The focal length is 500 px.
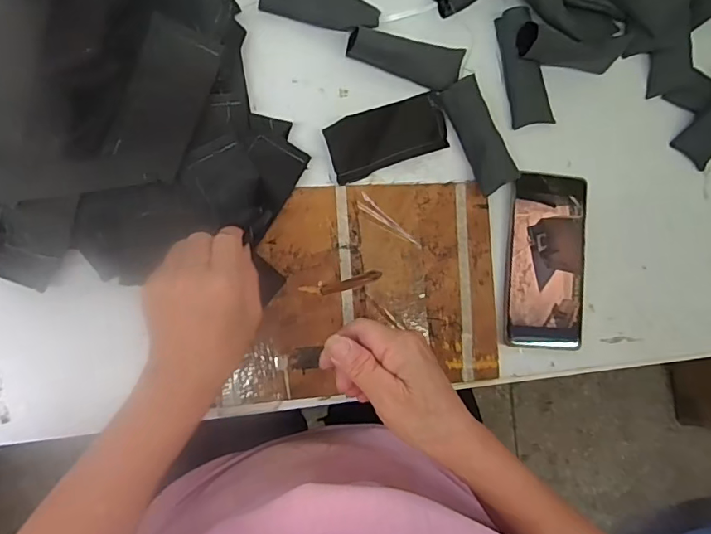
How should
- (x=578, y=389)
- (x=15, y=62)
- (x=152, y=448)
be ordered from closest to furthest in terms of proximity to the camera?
1. (x=152, y=448)
2. (x=15, y=62)
3. (x=578, y=389)

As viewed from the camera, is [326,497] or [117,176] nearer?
[326,497]

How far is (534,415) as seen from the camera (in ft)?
4.132

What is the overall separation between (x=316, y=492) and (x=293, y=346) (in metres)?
0.127

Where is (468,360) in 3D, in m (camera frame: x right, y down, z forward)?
(0.101, 0.083, 0.443)

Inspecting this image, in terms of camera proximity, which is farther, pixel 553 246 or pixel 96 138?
pixel 553 246

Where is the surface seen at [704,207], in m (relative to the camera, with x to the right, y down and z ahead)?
(0.353, -0.060, 0.501)

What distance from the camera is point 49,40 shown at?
0.352m

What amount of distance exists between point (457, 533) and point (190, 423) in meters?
0.179

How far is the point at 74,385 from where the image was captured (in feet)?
1.291

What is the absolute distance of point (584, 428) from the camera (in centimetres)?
128.5

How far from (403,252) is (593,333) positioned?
204mm

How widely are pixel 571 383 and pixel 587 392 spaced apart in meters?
0.051

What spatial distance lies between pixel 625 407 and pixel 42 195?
137.8 centimetres

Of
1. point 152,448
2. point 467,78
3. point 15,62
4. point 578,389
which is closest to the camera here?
point 152,448

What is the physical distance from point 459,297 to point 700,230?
10.65 inches

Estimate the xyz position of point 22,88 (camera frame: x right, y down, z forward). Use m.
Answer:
(-0.241, -0.129, 0.359)

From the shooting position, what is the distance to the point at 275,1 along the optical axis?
0.428 meters

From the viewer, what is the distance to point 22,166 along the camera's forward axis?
37.2 centimetres

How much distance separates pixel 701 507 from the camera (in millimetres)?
1326

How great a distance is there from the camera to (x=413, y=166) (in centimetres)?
45.4

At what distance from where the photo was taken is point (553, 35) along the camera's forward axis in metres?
0.438
